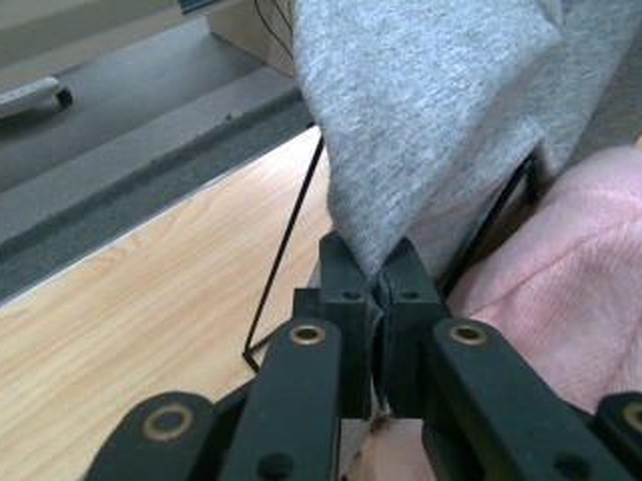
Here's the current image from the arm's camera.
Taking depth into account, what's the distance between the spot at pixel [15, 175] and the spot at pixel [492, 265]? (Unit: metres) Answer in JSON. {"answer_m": 1.563}
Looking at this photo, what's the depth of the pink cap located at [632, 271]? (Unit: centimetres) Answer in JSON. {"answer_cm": 11.3}
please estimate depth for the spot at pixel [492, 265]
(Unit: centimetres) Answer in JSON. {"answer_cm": 14.6}
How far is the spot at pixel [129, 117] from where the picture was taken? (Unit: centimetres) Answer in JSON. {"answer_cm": 149.6}
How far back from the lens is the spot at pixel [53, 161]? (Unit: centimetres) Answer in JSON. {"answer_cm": 136.1}
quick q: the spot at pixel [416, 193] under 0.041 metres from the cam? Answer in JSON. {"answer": false}
